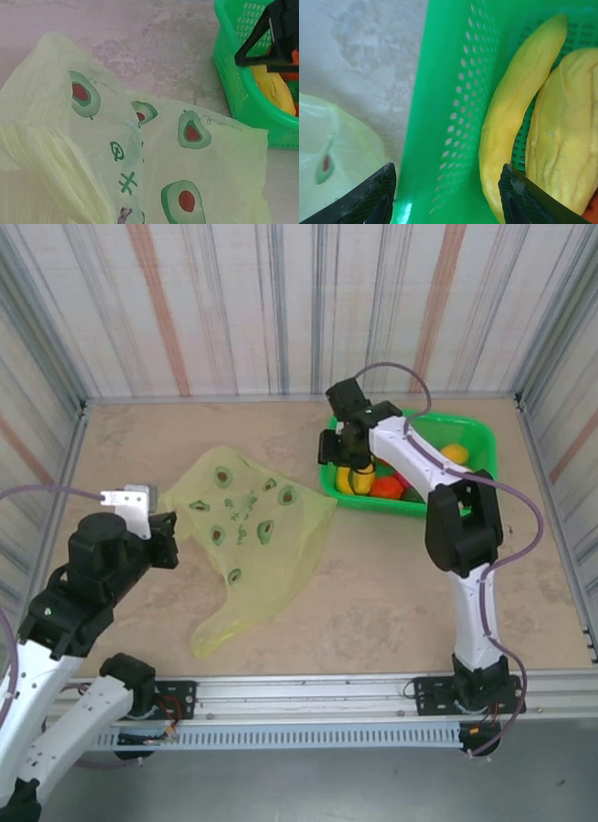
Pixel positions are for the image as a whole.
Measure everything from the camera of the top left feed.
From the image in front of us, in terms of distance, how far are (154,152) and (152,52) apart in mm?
223

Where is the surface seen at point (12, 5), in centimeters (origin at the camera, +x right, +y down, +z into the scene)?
(-21.9, -17.0, 54.2)

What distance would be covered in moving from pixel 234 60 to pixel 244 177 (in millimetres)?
141

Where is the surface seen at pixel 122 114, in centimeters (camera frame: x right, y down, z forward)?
(-2.8, 0.2, 35.6)

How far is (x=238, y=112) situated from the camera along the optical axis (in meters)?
0.476

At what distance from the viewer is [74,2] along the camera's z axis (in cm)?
59.3

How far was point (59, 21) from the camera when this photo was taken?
0.549 meters

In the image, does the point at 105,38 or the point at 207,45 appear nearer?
the point at 105,38

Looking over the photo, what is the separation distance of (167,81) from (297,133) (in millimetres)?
188

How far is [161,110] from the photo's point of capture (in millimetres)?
431

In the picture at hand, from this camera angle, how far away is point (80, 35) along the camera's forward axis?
0.541 meters

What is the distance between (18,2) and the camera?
1.813ft

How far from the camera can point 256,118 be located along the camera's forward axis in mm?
444

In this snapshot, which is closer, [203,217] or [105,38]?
[203,217]

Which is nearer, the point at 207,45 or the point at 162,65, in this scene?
the point at 162,65

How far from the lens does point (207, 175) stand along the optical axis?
14.99 inches

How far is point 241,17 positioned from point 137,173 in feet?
1.158

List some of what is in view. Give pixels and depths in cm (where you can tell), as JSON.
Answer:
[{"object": "plastic bag", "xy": [92, 168]}, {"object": "basket", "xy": [246, 88], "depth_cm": 43.6}]
